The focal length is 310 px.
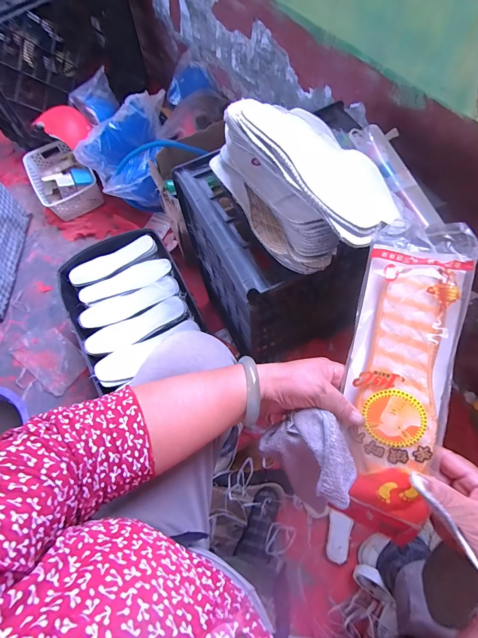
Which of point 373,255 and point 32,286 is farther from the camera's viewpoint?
point 32,286

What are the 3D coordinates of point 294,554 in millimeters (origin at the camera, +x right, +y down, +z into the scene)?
(121, 511, 677)

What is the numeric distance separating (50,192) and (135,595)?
1232 mm

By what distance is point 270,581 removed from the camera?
0.661 meters

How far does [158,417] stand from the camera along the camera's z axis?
0.985 ft

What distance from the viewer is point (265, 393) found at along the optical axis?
0.326m

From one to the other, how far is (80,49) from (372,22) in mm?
1191

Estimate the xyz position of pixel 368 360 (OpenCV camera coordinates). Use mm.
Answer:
(139, 44, 333)

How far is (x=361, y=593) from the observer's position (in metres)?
0.647

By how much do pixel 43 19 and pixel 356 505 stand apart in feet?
5.049

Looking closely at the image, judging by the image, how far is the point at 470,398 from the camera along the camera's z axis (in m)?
0.798

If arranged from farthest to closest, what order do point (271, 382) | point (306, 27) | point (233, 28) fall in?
point (233, 28) > point (306, 27) > point (271, 382)

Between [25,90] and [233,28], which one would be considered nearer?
[233,28]

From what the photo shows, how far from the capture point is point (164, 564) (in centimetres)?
24.8

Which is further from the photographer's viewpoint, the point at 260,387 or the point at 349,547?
the point at 349,547

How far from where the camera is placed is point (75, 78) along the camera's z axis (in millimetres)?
1186

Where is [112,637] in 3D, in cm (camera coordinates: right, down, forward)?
(-7.6, 19.2, 18.7)

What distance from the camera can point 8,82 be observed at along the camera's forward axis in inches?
38.24

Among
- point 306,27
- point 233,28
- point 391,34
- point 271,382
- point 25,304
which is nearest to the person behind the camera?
point 271,382

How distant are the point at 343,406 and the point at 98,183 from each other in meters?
1.029

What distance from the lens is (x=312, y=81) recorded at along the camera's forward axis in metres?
0.696

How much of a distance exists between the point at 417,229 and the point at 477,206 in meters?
0.343

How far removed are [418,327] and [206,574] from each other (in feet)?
1.003
